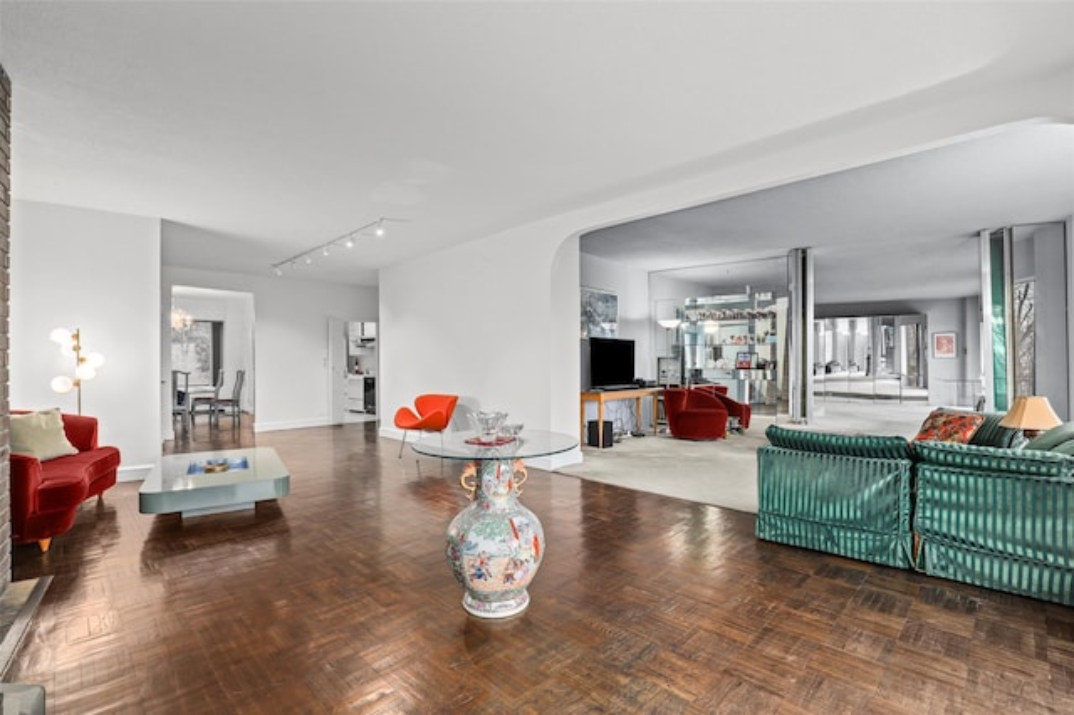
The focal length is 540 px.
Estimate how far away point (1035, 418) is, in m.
3.256
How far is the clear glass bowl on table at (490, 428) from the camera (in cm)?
296.9
